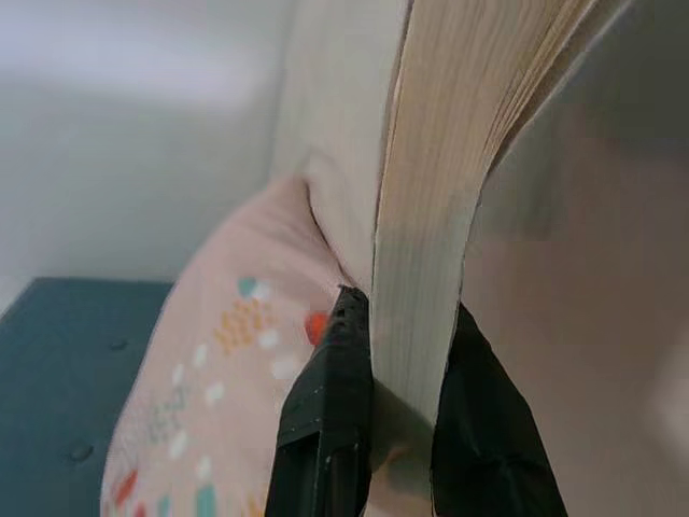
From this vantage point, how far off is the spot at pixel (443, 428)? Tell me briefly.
It's about 6.7 centimetres away.
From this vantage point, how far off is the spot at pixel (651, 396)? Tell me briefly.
It's about 12.7 centimetres away.
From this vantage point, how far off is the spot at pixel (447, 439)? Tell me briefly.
It's about 6.5 centimetres away.
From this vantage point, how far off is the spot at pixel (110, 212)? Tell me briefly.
It's about 83.4 centimetres away.
